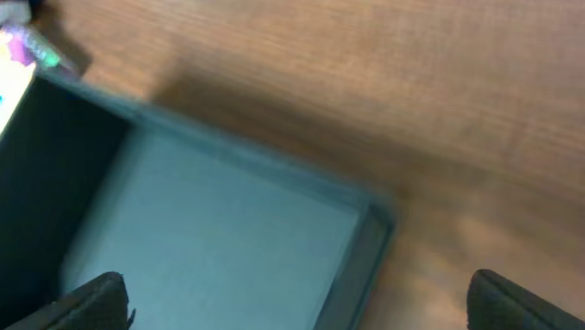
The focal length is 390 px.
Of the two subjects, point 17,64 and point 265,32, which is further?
point 17,64

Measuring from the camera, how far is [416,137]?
0.215 m

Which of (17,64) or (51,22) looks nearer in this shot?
(17,64)

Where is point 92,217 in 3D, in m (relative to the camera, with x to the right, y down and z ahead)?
(-0.133, 0.035, 0.256)

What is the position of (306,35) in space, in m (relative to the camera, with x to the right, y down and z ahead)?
(0.009, -0.085, 0.253)

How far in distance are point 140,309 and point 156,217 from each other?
0.184ft

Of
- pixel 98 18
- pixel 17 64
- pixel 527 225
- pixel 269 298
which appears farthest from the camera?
pixel 98 18

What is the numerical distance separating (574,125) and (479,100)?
46 mm

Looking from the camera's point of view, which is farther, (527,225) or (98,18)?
(98,18)

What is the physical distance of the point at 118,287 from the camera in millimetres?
92

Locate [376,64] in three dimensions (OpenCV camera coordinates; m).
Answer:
(0.051, -0.061, 0.233)

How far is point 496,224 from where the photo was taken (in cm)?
19.3

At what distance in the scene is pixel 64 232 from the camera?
24.2 cm

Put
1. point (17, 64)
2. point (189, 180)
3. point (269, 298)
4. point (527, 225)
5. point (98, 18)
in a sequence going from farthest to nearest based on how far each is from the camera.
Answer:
point (98, 18) → point (17, 64) → point (189, 180) → point (269, 298) → point (527, 225)

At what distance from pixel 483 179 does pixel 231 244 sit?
144 millimetres

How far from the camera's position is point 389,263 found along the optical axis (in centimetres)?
20.3

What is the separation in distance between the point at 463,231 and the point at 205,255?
5.73 inches

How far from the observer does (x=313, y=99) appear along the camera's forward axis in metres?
0.239

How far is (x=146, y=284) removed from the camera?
0.239 meters

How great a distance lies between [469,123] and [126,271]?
0.224 metres

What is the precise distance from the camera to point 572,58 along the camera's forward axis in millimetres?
202

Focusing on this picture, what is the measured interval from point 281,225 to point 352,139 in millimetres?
65

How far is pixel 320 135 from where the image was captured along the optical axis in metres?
0.232
